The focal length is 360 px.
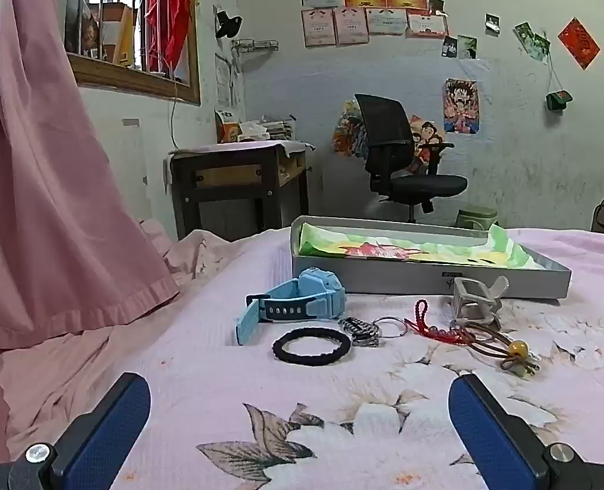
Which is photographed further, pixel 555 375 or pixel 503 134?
pixel 503 134

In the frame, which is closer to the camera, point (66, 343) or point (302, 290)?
point (302, 290)

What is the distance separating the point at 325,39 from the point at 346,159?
0.830 metres

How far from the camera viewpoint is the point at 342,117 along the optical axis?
2.201 meters

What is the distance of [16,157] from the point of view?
1.322 feet

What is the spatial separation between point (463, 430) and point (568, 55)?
117.58 inches

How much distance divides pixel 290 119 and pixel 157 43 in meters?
1.046

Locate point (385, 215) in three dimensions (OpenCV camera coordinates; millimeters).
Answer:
(549, -200, 2330)

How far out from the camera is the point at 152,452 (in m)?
0.147

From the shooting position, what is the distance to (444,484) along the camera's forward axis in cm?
12.1

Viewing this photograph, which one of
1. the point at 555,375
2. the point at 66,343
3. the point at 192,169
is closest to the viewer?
the point at 555,375

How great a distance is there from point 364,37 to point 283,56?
53.8 cm

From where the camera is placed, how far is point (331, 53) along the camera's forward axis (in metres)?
2.088

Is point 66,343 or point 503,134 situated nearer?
point 66,343

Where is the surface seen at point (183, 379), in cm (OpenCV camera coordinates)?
(-7.7, 8.6, 21.1)

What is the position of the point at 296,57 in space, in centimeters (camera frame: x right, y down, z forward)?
(-3.2, -122.3, 211.7)

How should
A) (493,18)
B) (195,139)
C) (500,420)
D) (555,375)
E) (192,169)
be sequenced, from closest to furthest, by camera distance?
1. (500,420)
2. (555,375)
3. (192,169)
4. (195,139)
5. (493,18)

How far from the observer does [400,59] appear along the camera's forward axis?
6.725ft

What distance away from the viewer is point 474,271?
348mm

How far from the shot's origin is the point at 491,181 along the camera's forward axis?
2180 millimetres

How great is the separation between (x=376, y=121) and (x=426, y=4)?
101.9 centimetres

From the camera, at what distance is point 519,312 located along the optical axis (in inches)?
12.96

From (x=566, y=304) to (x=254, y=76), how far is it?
7.390 feet
